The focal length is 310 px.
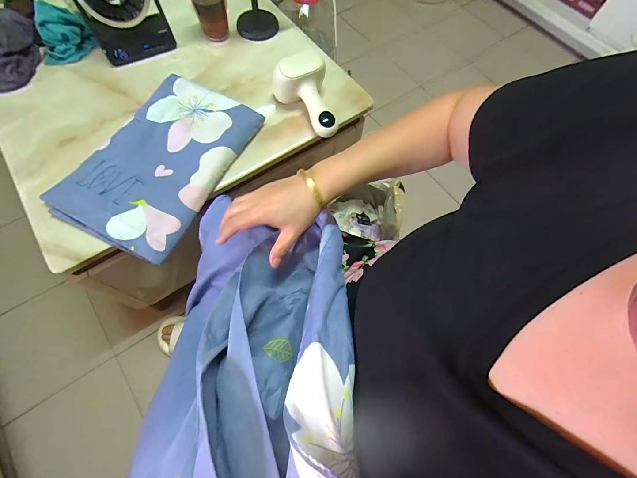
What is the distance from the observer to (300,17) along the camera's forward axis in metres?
1.03

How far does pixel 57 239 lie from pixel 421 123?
0.64 m

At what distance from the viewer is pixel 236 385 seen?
34.1 centimetres

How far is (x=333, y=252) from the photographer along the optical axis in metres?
0.42

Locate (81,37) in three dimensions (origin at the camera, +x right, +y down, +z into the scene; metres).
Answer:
(-0.569, -0.484, 0.735)

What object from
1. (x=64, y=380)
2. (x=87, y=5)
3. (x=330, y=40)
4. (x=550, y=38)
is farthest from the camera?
(x=550, y=38)

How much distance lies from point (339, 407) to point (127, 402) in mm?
825

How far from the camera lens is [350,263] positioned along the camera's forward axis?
50.0 cm

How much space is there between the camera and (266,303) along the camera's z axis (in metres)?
0.46

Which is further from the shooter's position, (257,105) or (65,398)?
(65,398)

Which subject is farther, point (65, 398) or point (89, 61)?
point (65, 398)

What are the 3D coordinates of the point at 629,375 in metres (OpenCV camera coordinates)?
(0.162, 0.071, 0.159)

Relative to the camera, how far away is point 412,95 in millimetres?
1370

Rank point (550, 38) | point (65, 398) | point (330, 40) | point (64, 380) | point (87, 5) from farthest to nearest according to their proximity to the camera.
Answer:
point (550, 38) > point (330, 40) > point (64, 380) > point (65, 398) > point (87, 5)

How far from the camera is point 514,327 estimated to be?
0.954 feet

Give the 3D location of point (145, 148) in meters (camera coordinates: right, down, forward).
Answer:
(-0.353, -0.184, 0.623)

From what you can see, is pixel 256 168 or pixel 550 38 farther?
pixel 550 38

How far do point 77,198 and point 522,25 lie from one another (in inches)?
81.63

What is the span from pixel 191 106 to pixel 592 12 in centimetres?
191.7

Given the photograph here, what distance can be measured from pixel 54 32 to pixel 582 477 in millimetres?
1105

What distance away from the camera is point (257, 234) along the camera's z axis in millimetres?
486

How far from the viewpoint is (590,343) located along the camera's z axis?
0.17 meters

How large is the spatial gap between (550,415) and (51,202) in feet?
2.48
